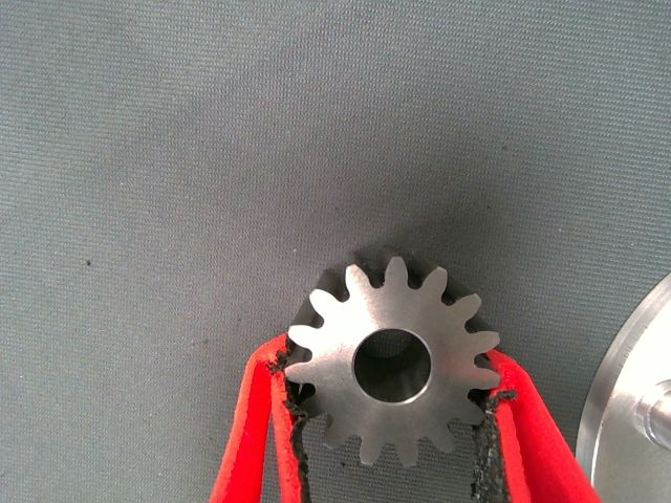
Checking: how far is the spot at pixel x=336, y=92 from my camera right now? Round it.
approx. 0.09 meters
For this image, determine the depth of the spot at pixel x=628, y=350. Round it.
approx. 0.10 meters
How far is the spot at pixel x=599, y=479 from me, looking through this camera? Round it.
approx. 0.10 meters
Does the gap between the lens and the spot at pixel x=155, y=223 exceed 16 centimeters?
no
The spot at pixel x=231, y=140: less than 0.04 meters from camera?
no
